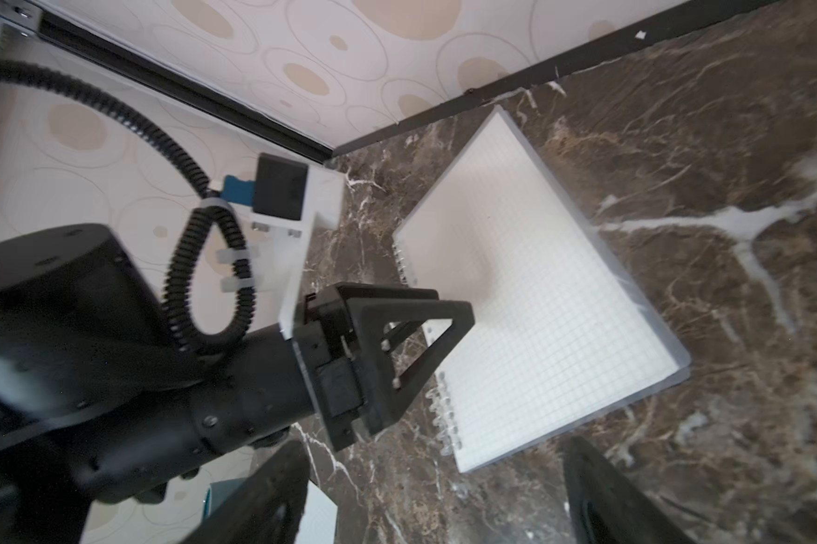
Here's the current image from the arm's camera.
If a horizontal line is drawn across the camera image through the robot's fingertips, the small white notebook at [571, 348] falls above it.
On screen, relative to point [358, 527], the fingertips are higher.
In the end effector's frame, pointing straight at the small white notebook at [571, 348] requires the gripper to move down.
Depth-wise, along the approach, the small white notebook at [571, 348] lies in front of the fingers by 81 millimetres.
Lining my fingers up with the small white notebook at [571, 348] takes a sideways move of 77 millimetres right.
